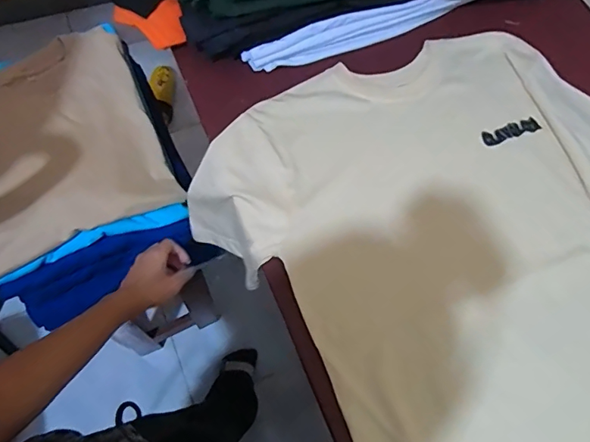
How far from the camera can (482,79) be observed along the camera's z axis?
68.6 cm

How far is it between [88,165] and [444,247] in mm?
472

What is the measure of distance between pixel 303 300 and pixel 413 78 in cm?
35.9

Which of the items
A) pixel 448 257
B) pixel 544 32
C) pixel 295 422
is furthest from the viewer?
pixel 295 422

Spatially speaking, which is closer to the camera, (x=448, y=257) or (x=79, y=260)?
(x=448, y=257)

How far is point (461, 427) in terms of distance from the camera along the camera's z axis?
1.644ft

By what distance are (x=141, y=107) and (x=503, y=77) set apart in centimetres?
52.2

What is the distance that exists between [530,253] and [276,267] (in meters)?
0.305

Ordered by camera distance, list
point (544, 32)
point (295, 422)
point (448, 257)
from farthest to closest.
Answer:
point (295, 422) → point (544, 32) → point (448, 257)

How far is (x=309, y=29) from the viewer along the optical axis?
2.130 feet

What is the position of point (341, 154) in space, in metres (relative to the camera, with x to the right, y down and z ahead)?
(0.059, -0.085, 0.612)

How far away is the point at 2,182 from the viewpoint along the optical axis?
24.82 inches

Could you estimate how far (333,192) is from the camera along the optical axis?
1.933ft

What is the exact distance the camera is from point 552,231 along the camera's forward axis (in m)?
0.590

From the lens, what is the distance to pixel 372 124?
2.091 feet

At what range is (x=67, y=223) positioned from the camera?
60.0 centimetres

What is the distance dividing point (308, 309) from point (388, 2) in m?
0.447

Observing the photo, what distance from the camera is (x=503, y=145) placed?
0.644 m

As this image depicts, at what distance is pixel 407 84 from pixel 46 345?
1.792 feet

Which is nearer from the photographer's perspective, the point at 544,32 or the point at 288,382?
the point at 544,32

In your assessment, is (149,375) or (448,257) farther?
(149,375)

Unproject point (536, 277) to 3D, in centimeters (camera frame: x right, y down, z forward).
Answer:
(28.2, 6.6, 56.0)

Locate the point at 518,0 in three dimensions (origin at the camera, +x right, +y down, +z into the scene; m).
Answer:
(0.358, -0.352, 0.767)
